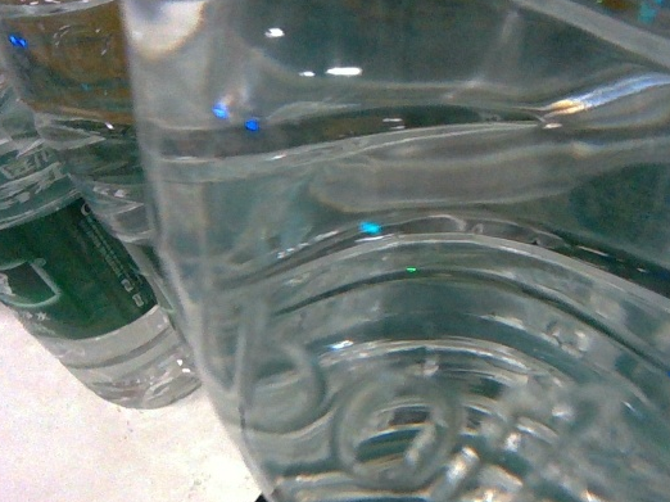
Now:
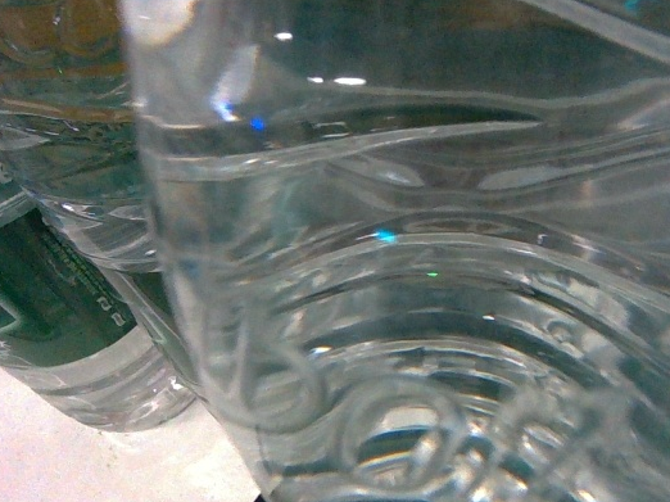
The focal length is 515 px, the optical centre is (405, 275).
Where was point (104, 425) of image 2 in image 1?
[122, 400]
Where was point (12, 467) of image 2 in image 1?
[41, 438]
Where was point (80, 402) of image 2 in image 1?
[101, 376]
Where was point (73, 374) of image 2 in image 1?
[97, 349]
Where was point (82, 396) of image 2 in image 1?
[103, 370]
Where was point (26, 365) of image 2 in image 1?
[58, 338]
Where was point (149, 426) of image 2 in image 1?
[162, 405]
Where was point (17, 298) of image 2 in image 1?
[58, 275]
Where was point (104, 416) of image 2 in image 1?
[122, 391]
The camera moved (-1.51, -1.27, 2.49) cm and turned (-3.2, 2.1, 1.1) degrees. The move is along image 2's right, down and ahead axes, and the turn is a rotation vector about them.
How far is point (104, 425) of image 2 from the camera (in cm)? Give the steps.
Match in image 1: (122, 400)
Lens distortion: small
With the camera's turn undone = (122, 400) rotated by (3.2, -2.1, -1.1) degrees = (103, 378)
Parallax in y = 378 − 425 = -47 px
Pixels from centre = 378 − 275 = 103 px
Depth = (focal length × move down − pixels from centre × move ahead) ÷ parallax = (515 × (-1.27) − 103 × 2.49) ÷ (-47) = (-654.05 − 256.47) ÷ (-47) = -910.52 ÷ (-47) = 19.4 cm
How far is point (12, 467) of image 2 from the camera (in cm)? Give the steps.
Match in image 1: (41, 438)
Lens distortion: small
With the camera's turn undone = (41, 438) rotated by (3.2, -2.1, -1.1) degrees = (21, 418)
Parallax in y = 418 − 467 = -49 px
Pixels from centre = 418 − 275 = 143 px
Depth = (focal length × move down − pixels from centre × move ahead) ÷ parallax = (515 × (-1.27) − 143 × 2.49) ÷ (-49) = (-654.05 − 356.07) ÷ (-49) = -1010.12 ÷ (-49) = 20.6 cm
